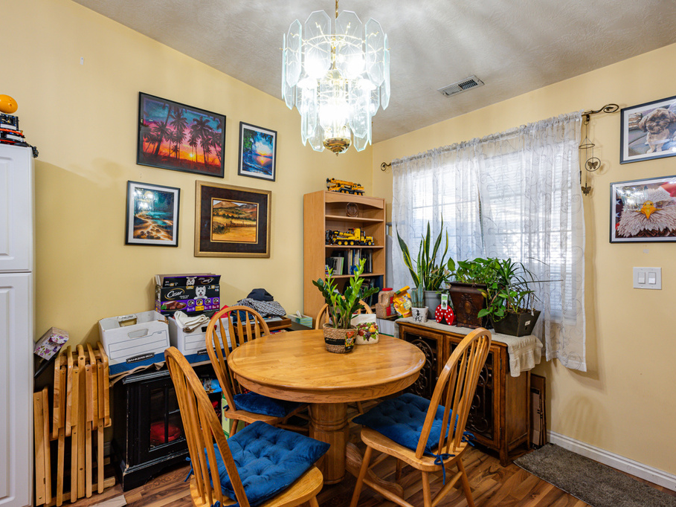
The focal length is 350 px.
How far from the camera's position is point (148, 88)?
259cm

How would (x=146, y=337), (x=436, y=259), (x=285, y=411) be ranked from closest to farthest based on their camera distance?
(x=285, y=411)
(x=146, y=337)
(x=436, y=259)

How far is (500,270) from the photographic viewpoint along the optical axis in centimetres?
255

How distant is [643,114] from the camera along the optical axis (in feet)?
7.27

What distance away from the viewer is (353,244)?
144 inches

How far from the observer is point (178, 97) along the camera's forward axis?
2729 mm

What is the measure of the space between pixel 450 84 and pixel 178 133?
217cm

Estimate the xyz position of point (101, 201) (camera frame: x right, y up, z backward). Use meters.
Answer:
(-1.60, 0.36, -2.41)

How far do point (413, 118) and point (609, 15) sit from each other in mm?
1699

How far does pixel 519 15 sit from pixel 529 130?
943 millimetres

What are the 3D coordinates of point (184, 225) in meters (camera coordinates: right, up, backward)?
(-1.20, 0.22, -2.78)

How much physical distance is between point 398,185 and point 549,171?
60.9 inches

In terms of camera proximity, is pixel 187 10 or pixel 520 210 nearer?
pixel 187 10

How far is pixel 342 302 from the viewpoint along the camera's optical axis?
6.22 feet

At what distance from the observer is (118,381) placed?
2178 millimetres

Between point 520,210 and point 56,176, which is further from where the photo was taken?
point 520,210

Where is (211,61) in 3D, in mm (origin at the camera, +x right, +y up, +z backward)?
(-1000, 1526, -2805)

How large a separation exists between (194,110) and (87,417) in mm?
2212

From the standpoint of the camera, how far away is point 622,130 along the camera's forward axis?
229 centimetres

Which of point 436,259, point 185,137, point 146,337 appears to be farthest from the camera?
point 436,259

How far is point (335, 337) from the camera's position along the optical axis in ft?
6.18

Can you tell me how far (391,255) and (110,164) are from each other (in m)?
2.70

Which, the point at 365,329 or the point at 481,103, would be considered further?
the point at 481,103
